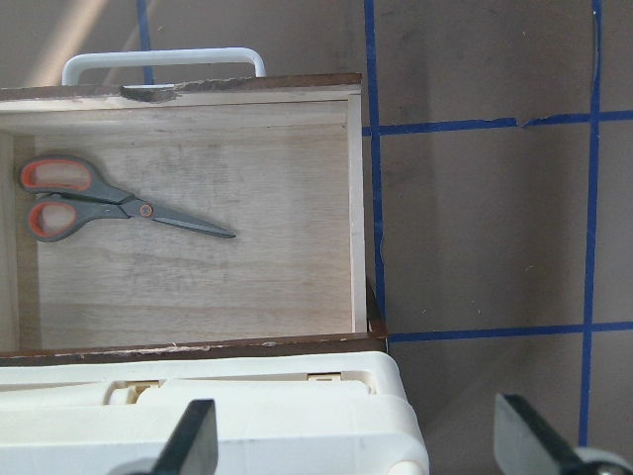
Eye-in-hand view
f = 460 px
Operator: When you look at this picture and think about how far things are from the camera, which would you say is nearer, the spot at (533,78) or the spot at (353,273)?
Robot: The spot at (353,273)
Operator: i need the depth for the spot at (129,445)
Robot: Around 22.9 centimeters
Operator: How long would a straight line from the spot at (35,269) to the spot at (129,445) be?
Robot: Around 24.6 centimeters
